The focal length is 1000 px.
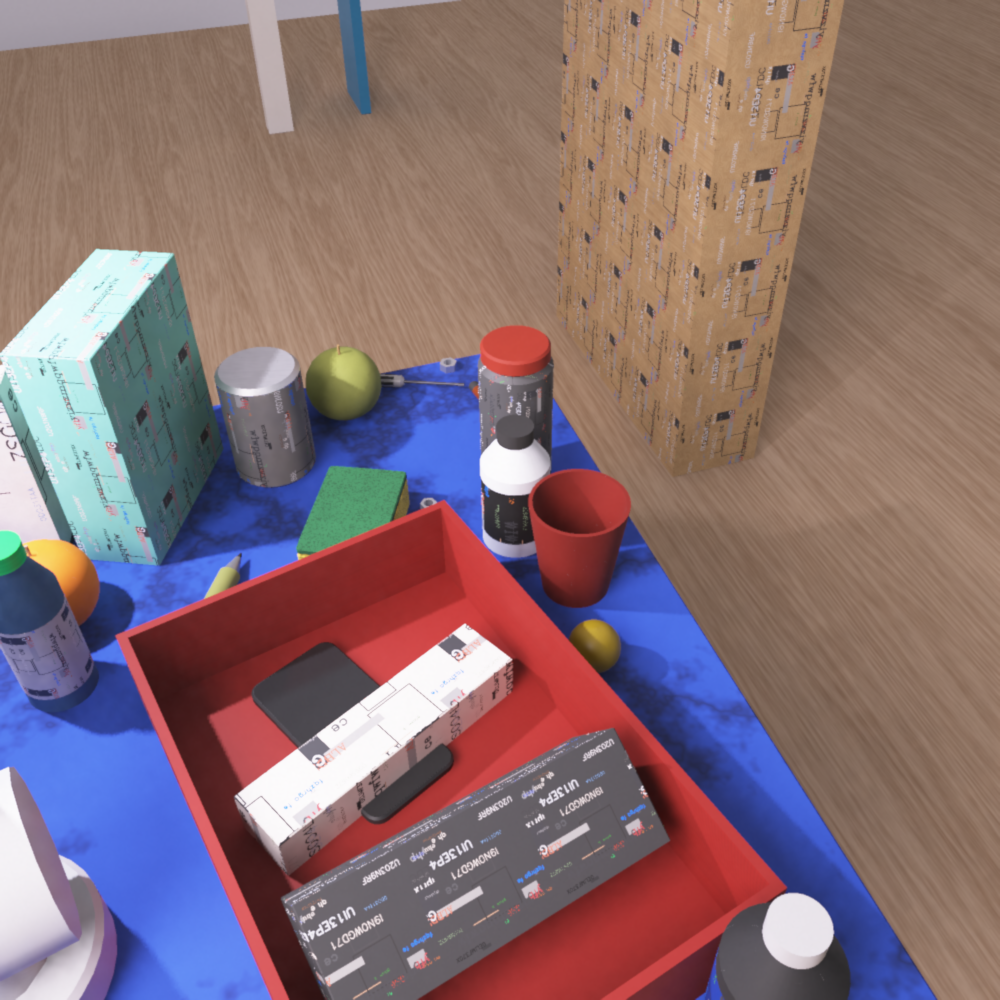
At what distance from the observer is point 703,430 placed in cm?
203.9

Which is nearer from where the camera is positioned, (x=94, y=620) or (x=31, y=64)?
(x=94, y=620)

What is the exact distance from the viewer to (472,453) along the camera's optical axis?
3.116 ft

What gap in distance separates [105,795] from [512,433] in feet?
1.278

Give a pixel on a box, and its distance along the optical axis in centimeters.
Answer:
(475, 873), 54.4 centimeters

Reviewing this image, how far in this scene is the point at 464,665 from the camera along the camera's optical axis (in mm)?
705

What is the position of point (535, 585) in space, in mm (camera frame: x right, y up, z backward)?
(29, -70, -819)

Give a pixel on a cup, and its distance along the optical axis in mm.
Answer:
[578,511], 808 mm

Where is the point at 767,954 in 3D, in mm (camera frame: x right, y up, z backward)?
(126, -214, -470)

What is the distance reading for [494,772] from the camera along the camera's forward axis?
2.240 feet

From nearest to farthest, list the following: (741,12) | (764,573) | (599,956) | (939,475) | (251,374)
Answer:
(599,956)
(251,374)
(741,12)
(764,573)
(939,475)

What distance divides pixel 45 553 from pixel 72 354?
0.510ft

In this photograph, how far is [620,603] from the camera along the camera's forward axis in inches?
31.58

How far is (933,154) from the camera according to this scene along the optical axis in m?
3.334

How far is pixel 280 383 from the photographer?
851 mm

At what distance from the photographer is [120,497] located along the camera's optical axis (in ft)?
2.602

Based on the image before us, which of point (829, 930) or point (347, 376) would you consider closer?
point (829, 930)

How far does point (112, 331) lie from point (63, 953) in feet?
1.375

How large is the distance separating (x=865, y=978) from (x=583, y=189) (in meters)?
1.906
